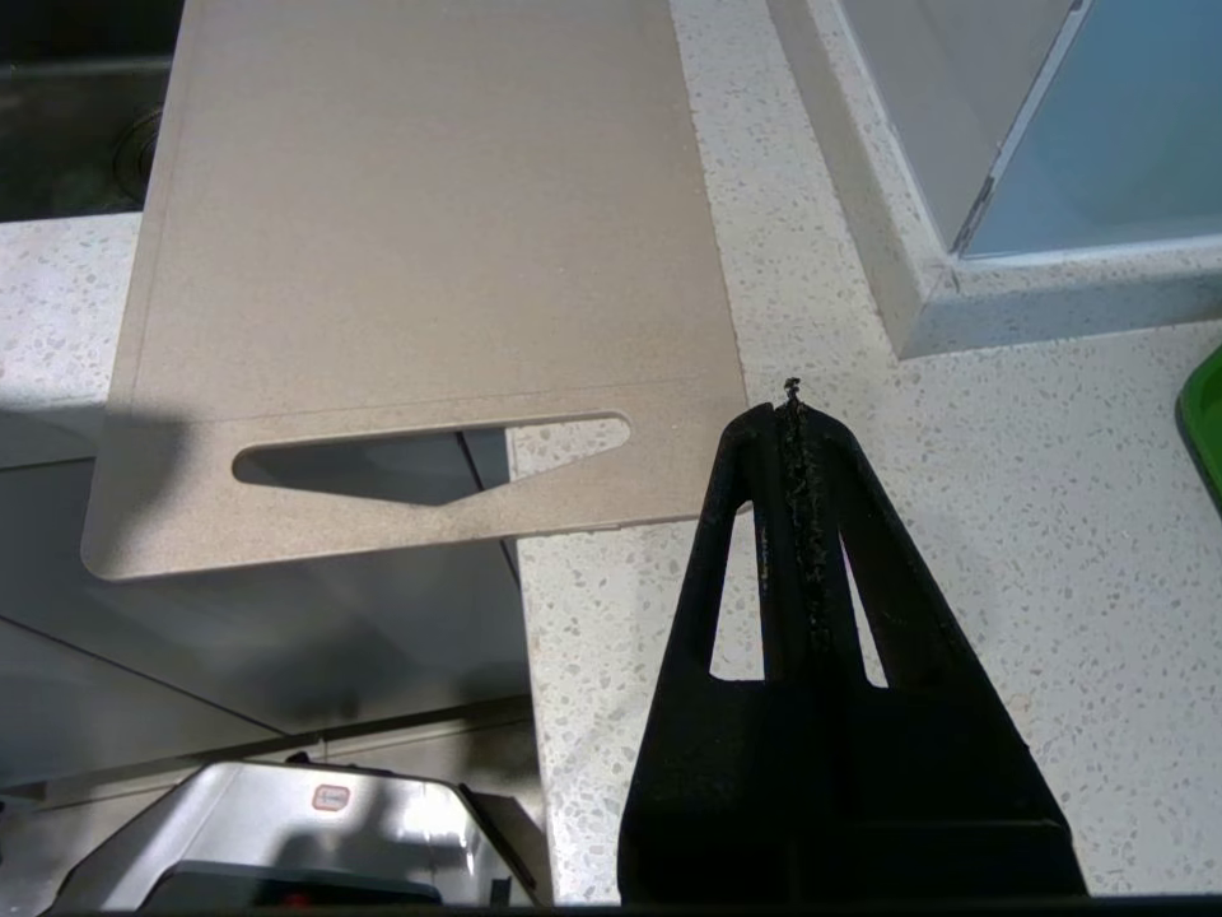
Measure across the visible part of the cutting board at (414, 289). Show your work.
Actual size ~ 25.3 cm
Edge pixels: (131, 289), (723, 289)
Size in the image = 723 - 131 = 592 px
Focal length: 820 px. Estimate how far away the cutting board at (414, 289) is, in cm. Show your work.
Distance from the camera = focal length * actual size / size in the image = 820 * 25.3 / 592 = 35.0 cm
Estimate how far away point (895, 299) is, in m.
0.353
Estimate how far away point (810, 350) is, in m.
0.360
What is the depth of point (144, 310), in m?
0.340
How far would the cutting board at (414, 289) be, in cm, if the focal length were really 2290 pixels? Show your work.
Distance from the camera = focal length * actual size / size in the image = 2290 * 25.3 / 592 = 97.9 cm
